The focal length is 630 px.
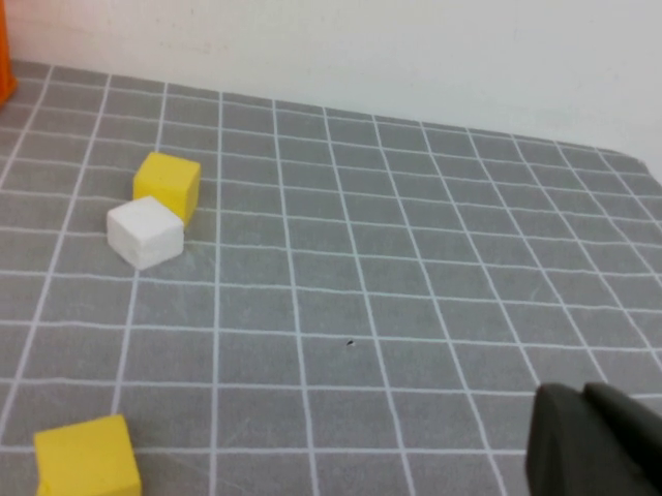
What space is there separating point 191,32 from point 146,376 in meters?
0.34

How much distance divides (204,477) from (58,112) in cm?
33.6

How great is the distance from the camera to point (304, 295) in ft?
1.30

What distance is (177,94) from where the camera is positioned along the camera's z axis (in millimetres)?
557

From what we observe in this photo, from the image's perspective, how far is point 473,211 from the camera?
51.6 centimetres

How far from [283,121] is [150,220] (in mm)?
219

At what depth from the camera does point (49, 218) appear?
0.40 metres

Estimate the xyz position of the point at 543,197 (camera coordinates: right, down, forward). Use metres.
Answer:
(0.189, -0.057, 0.557)

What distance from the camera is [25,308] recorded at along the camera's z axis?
13.52 inches

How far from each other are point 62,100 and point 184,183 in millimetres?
180

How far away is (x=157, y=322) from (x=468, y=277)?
21.8cm

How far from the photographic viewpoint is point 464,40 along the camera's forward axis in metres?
0.57

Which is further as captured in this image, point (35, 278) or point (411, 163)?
point (411, 163)

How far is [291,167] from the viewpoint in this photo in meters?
0.51

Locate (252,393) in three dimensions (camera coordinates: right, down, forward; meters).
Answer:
(-0.040, 0.069, 0.332)

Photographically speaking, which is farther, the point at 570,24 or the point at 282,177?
the point at 570,24

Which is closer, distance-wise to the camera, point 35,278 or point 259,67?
point 35,278

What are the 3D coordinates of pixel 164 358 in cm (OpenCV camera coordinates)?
(-8.8, 5.2, 33.8)

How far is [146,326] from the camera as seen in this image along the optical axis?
0.35 m

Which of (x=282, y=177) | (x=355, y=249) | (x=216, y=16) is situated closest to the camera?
(x=355, y=249)

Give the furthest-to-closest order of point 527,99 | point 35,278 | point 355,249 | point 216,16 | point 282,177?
point 527,99 > point 216,16 > point 282,177 > point 355,249 > point 35,278

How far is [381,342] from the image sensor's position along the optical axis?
380 mm

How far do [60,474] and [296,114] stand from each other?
15.98 inches
